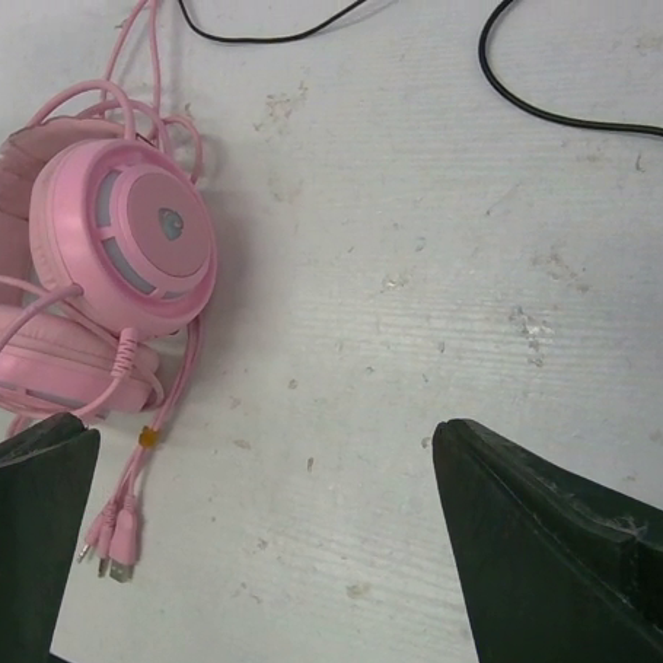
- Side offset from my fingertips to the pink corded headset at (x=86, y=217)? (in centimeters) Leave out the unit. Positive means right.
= -7.9
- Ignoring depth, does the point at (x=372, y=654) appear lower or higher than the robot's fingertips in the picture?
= lower
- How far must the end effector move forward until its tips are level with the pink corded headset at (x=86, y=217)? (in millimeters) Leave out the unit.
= 142
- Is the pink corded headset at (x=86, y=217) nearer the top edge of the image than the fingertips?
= yes
